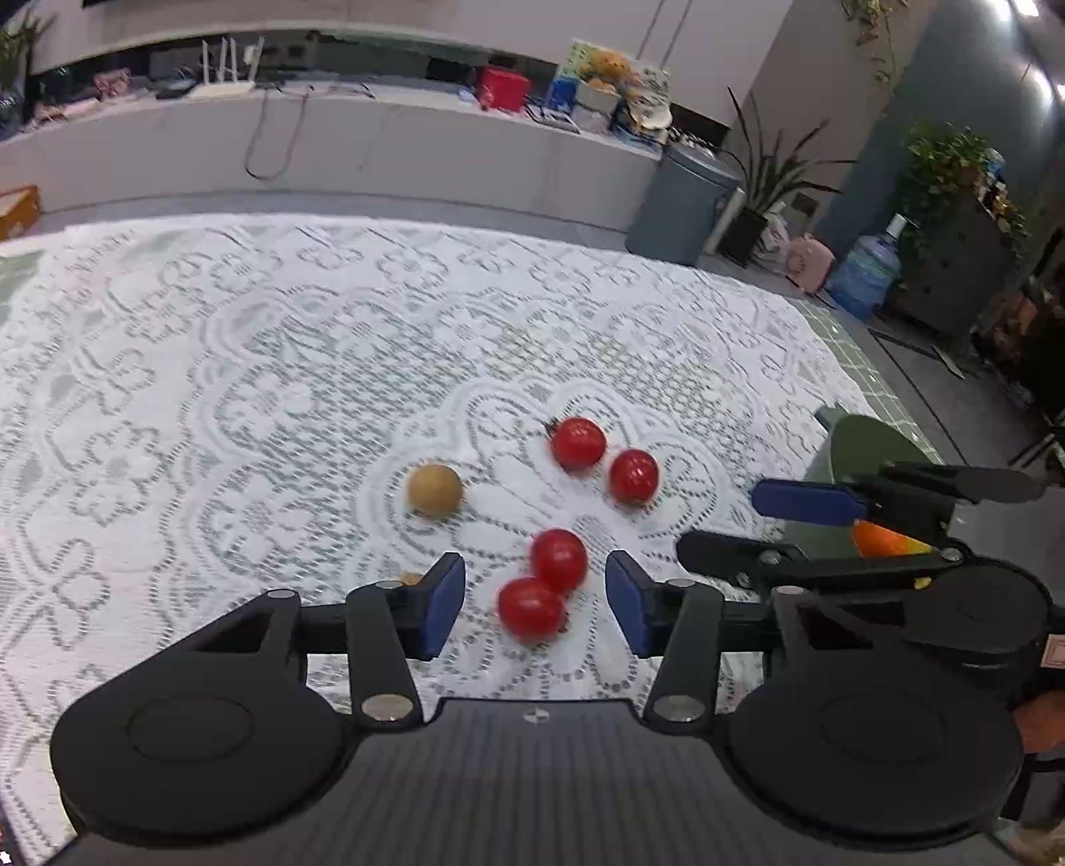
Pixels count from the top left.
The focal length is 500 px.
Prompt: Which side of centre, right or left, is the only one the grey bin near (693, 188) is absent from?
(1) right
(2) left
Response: (2)

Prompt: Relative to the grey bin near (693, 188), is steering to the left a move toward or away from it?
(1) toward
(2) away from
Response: (2)

